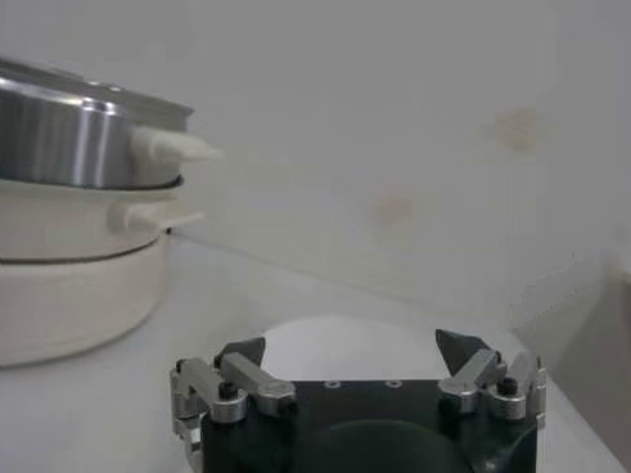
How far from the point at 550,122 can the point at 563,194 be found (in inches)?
4.62

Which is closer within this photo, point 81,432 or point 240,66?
point 81,432

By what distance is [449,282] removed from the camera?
2.335 ft

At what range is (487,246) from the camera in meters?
0.69

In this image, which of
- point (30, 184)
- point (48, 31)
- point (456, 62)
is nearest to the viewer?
point (30, 184)

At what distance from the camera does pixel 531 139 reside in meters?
0.66

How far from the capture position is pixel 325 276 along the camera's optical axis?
28.55 inches

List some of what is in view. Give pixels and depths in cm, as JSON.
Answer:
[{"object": "plate", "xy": [356, 346], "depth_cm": 48.3}, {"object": "steamer", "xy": [41, 232], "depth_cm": 30.6}]

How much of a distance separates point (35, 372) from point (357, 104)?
0.54m

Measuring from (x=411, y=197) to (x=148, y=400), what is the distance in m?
0.50

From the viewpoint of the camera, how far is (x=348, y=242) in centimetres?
71.2

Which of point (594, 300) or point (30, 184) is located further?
point (594, 300)

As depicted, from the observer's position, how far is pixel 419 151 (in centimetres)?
67.5

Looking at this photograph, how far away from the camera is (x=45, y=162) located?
0.962ft

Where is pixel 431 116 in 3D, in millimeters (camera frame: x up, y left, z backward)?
(189, -183, -663)

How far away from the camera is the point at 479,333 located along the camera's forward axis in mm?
669

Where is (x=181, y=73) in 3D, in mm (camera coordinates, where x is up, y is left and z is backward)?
(268, 219, -710)

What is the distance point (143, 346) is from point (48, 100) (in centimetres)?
22.8
